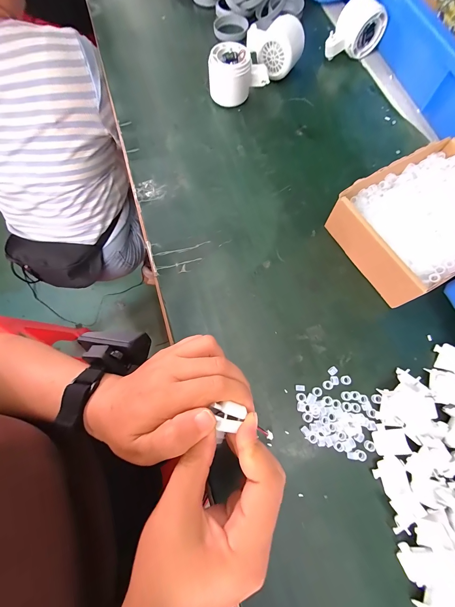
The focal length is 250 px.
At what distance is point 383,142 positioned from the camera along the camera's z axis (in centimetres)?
36.6

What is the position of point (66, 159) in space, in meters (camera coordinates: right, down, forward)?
(-0.355, -0.316, 0.559)

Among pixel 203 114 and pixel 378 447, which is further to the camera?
pixel 203 114

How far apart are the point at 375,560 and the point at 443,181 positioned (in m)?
0.391

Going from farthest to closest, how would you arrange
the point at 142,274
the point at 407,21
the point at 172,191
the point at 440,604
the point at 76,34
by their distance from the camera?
the point at 142,274
the point at 76,34
the point at 407,21
the point at 172,191
the point at 440,604

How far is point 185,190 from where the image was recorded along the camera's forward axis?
33.7cm

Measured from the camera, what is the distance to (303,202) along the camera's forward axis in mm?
334

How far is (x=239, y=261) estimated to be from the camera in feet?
1.001

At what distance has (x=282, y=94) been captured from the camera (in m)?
0.402

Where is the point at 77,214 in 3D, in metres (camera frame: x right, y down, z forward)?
(-0.377, -0.223, 0.638)

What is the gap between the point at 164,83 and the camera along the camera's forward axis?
1.311 ft

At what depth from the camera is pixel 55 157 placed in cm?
54.8

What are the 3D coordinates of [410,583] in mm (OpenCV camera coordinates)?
(151, 232, 210)

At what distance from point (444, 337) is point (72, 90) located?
0.752 m

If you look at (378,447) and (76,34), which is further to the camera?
(76,34)

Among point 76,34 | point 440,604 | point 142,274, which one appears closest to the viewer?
point 440,604

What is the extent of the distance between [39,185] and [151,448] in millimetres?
662

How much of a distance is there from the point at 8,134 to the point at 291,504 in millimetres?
772

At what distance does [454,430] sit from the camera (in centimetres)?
23.7

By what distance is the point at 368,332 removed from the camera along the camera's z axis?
0.279 m

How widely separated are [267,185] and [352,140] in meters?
0.152

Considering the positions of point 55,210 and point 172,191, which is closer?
point 172,191

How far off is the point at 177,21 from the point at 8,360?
63.6cm
